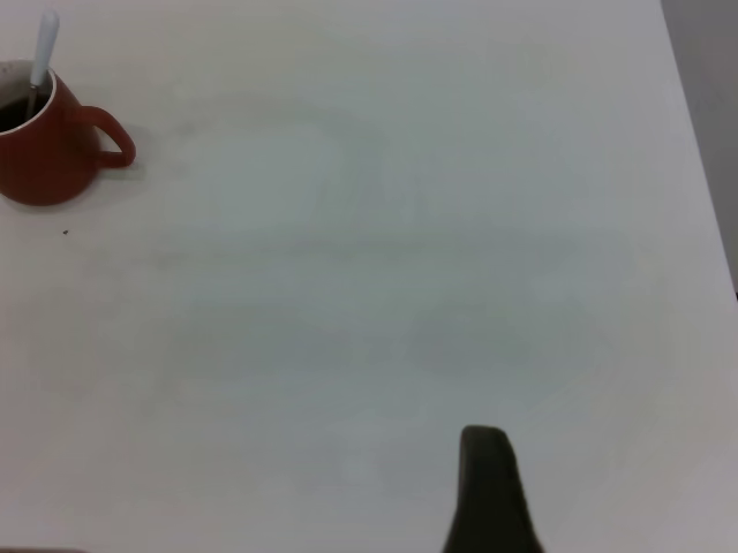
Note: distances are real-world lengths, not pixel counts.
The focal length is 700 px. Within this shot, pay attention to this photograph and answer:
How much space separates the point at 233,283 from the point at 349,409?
13.8 cm

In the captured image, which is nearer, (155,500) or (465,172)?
(155,500)

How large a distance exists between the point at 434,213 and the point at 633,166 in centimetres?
17.6

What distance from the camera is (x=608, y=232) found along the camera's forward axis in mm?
565

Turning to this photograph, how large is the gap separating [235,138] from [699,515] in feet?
1.509

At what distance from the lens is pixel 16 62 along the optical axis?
535mm

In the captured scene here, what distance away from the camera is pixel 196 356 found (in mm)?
517

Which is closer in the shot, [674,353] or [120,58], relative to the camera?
[674,353]

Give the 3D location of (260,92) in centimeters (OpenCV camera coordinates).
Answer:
(-9.4, -17.4, 64.6)

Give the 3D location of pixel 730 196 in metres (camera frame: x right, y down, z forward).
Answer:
(0.434, -0.102, 0.837)

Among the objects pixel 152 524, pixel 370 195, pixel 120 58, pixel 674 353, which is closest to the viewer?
pixel 152 524

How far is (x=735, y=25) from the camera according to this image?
830 millimetres

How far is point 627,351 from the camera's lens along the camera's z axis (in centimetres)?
51.3

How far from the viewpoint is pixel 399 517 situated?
0.457 m

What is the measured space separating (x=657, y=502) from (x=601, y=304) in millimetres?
147

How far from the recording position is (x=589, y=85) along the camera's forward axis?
0.644 metres

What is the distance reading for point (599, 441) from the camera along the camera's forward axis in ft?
1.578

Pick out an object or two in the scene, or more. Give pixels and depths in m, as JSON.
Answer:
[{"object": "cup", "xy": [40, 156], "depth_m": 0.534}]
